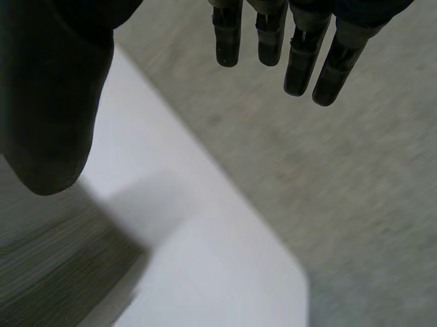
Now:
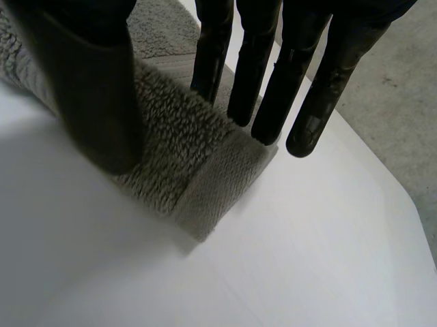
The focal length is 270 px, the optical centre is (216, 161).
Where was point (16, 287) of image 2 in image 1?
out of view
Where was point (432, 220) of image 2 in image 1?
[324, 293]
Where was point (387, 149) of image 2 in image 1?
[285, 232]
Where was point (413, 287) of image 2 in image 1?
out of view
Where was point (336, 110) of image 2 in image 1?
[242, 197]
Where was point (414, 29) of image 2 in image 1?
[297, 140]
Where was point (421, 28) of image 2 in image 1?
[301, 140]
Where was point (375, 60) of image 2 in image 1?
[270, 160]
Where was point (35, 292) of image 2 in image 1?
out of view
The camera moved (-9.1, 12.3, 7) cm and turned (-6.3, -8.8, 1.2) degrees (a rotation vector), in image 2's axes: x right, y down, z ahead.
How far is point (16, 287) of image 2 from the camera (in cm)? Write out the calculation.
Same point in image 1: out of view, so can't triangulate
Depth ~ 8.4 cm
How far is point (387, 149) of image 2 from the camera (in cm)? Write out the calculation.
Same point in image 1: (285, 232)
Lens distortion: small
Corrected for the turn = (285, 232) rotated by (6.3, 8.8, -1.2) degrees = (330, 202)
Disparity in x = 330 - 387 = -57 px
Pixels from centre = 330 - 216 = 114 px
Depth = (focal length * move right - pixels from centre * move ahead) / disparity = (270 * (-9.1) - 114 * 7) / (-57) = (-2457 - 798) / (-57) = -3255 / (-57) = 57.1 cm
